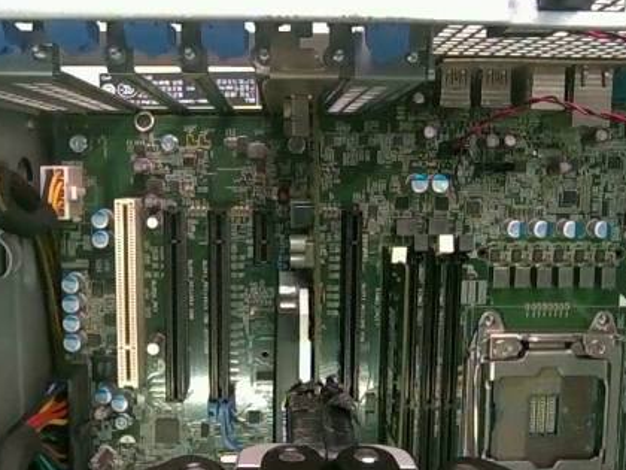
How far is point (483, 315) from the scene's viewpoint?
0.28 metres

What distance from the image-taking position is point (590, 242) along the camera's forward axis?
28.4 centimetres

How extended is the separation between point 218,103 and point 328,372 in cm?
13.5

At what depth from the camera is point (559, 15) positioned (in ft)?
0.41

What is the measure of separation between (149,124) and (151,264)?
0.07 m

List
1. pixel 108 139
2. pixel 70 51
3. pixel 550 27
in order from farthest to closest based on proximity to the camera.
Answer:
pixel 108 139, pixel 70 51, pixel 550 27

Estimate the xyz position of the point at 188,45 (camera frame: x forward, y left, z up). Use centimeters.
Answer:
(15.6, 3.4, 5.1)

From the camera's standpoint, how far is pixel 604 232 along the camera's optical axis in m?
0.28

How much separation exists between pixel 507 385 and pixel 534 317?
0.116 feet

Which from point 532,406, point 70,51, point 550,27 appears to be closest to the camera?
point 550,27

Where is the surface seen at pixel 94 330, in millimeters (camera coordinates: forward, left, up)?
(272, 103, -45)

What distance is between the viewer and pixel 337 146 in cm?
27.2

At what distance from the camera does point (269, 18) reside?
12.0cm

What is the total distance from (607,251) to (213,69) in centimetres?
21.5

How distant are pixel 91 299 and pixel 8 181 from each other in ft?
0.26

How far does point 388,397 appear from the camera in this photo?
11.15 inches

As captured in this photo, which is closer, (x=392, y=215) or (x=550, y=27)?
(x=550, y=27)

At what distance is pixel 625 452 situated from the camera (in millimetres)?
295

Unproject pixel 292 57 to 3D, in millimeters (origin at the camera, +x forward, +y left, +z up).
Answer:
(160, 6, 48)

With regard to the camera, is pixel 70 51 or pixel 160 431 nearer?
pixel 70 51

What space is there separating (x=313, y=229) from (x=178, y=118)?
0.312 feet

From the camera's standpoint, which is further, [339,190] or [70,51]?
[339,190]

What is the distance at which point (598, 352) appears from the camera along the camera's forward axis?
0.29 m
